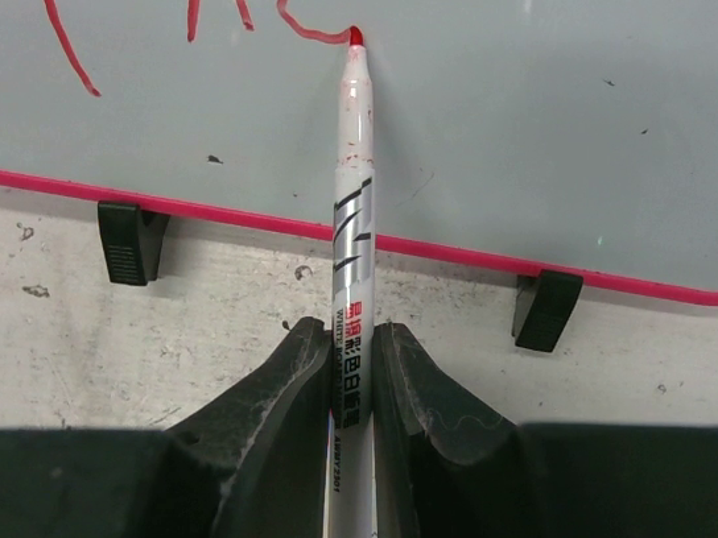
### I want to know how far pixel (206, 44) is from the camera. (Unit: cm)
Estimated at 14.7 cm.

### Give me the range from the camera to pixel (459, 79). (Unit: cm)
I'd say 14.3 cm.

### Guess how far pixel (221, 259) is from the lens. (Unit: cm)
21.6 cm or so.

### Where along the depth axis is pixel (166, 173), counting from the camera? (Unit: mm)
Close to 175 mm.

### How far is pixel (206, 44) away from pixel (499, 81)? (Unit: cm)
That's roughly 7.5 cm.

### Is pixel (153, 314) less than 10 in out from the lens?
yes

